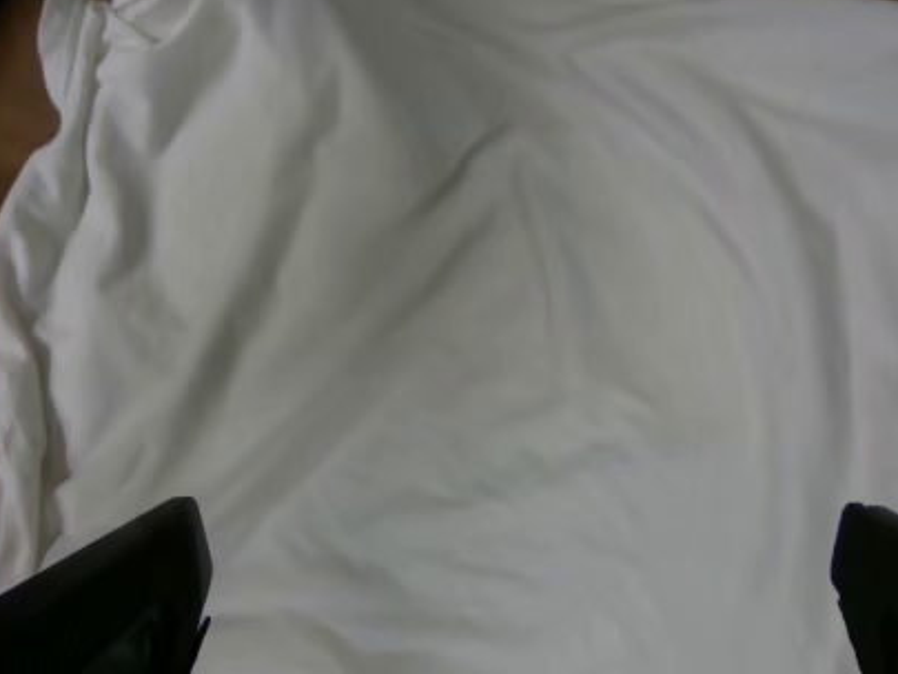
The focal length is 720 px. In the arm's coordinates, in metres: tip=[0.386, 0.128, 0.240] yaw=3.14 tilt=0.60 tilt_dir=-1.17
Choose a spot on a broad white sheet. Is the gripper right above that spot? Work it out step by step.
Broad white sheet: pixel (546, 260)
Spot straight below the gripper: (677, 411)
Offset right in the picture ≈ -0.064 m
Offset up in the picture ≈ 0.073 m
Picture right, in the arm's axes = (cos(yaw), sin(yaw)) = (cos(3.14), sin(3.14)) = (-1.000, 0.002)
Picture up, in the arm's axes = (-sin(yaw), cos(yaw)) = (-0.002, -1.000)
Move = offset right × picture right + offset up × picture up = -0.064 × (-1.000, 0.002) + 0.073 × (-0.002, -1.000) = (0.064, -0.073) m
Goal = tip + move = (0.386, 0.128) + (0.064, -0.073) = (0.450, 0.055) m
Distance to move = √(0.064² + (-0.073)²) = 0.097 m
Lined up (within 0.02 m)? 0.097 ≥ 0.02, so no
